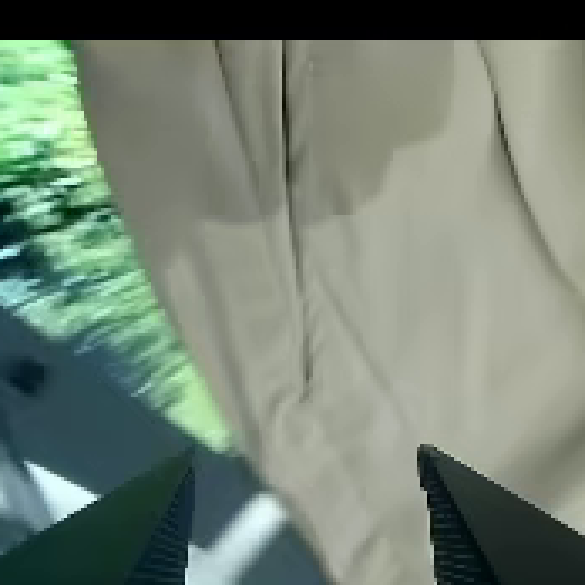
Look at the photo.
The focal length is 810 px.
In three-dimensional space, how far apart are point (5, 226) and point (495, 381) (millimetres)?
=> 208 mm
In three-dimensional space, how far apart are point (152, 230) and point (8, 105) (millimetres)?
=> 50 mm
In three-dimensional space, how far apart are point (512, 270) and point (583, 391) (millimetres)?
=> 88 mm
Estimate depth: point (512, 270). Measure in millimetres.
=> 316 mm
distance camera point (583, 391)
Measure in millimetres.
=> 367 mm
